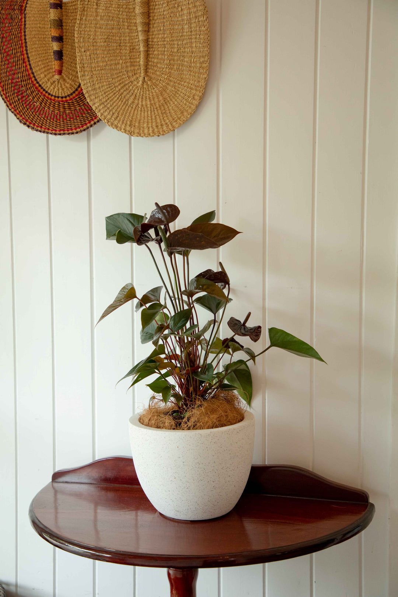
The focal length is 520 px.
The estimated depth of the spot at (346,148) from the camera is 119.2 centimeters.
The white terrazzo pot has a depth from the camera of 99.9 centimeters.
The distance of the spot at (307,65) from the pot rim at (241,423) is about 81.0 centimeters.
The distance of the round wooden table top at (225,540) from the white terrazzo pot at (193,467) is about 14.1 centimeters.
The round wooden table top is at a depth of 96.8 centimeters.
